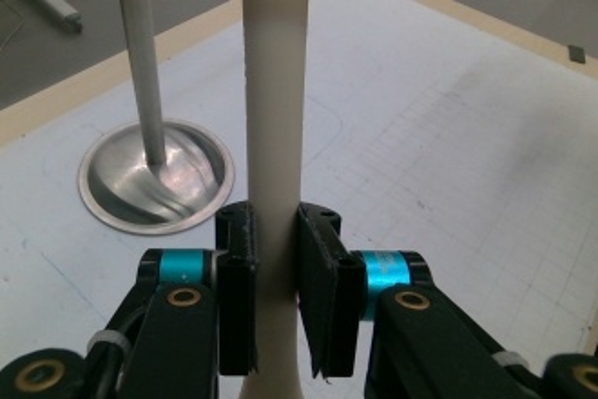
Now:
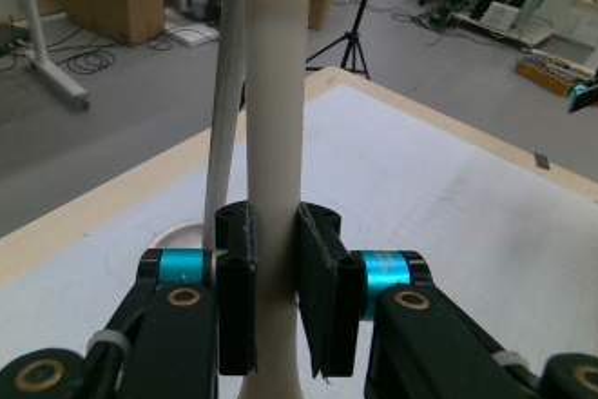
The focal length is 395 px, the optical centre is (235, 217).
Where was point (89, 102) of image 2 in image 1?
[81, 24]
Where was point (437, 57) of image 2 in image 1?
out of view
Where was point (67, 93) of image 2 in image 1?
[58, 14]
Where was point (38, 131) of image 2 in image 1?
[30, 57]
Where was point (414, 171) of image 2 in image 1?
[416, 65]
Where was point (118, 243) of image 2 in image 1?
[60, 144]
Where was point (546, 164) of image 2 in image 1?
[581, 57]
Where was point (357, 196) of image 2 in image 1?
[344, 92]
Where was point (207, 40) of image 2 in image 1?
out of view
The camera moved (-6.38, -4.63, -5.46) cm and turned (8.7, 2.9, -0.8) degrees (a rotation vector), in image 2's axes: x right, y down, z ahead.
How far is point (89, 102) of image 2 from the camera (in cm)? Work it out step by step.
Same point in image 1: (81, 24)
Lens distortion: small
Without the rotation = (81, 24) rotated by (-8.7, -2.9, 0.8) degrees = (70, 88)
Parallax in x = 70 - 89 = -19 px
Pixels from centre = 70 - 235 = -165 px
Depth = (focal length * move right - pixels from centre * move ahead) / parallax = (395 * (-6.38) - (-165) * (-5.46)) / (-19) = (-2520.1 - 900.9) / (-19) = -3421 / (-19) = 180.1 cm
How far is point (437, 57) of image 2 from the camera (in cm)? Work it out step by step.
Same point in image 1: out of view, so can't triangulate
Depth by eye: about 273.5 cm
